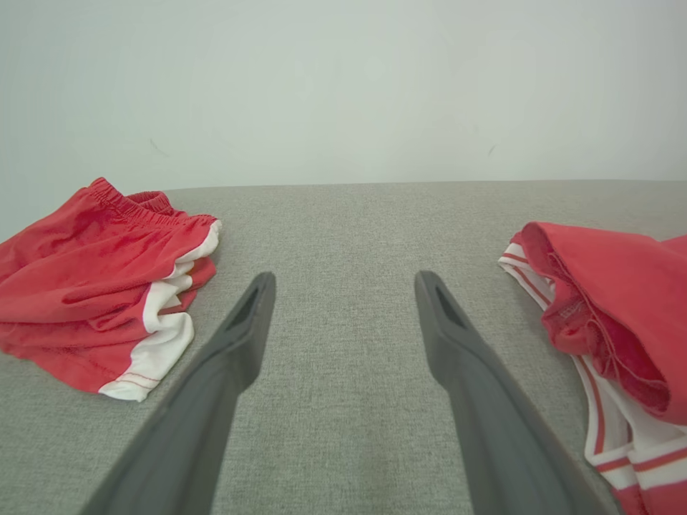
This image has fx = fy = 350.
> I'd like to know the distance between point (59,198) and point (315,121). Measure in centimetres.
51.1 cm
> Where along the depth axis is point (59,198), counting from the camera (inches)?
25.2 in
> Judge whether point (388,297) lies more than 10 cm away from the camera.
yes
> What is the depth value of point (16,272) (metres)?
0.243 m
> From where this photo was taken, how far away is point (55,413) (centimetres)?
19.0 cm
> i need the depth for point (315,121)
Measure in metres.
0.586 m
